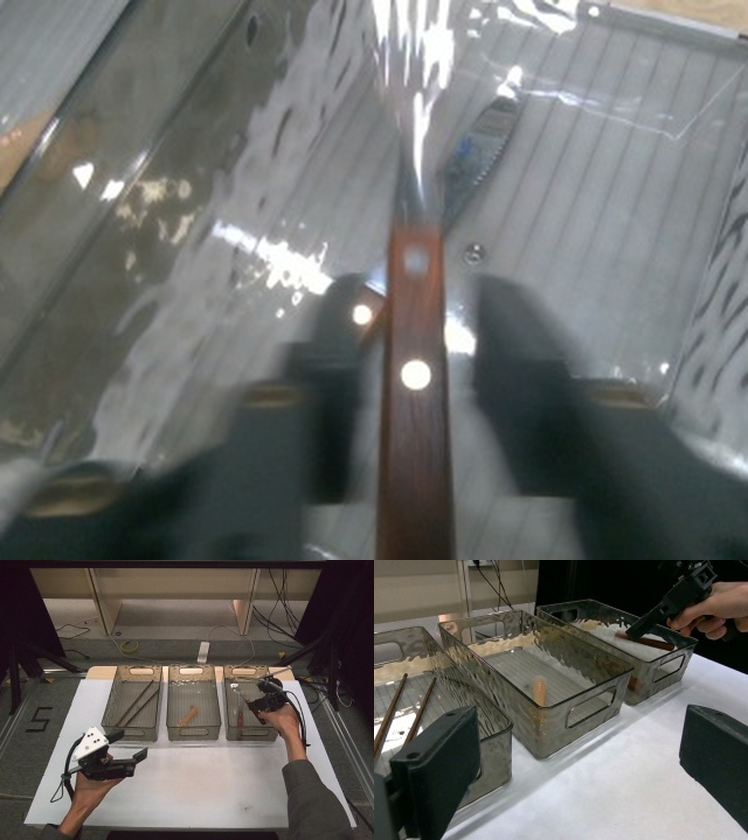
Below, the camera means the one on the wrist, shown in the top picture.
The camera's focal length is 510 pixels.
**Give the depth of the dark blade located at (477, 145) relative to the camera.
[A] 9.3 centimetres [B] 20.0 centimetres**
B

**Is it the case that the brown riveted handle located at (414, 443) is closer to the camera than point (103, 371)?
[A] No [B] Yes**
B

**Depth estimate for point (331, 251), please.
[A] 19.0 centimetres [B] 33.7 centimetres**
A

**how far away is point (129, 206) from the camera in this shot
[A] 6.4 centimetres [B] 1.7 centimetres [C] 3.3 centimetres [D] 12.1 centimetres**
D

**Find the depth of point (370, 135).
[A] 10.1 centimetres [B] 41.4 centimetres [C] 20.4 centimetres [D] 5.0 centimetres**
C

